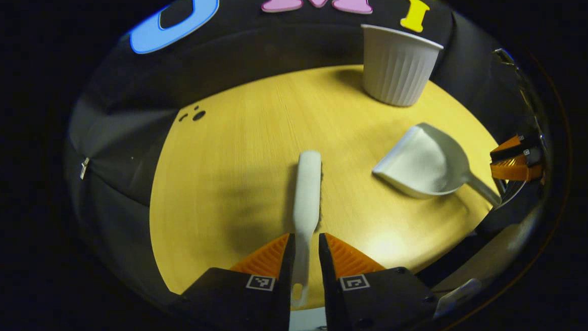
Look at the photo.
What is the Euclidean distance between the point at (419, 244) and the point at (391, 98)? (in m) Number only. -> 0.349
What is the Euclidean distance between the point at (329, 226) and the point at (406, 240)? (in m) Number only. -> 0.129
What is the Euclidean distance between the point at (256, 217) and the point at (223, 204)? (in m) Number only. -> 0.070
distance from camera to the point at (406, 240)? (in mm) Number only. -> 177
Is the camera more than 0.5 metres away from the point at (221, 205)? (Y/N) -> N.
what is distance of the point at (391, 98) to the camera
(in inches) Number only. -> 11.7
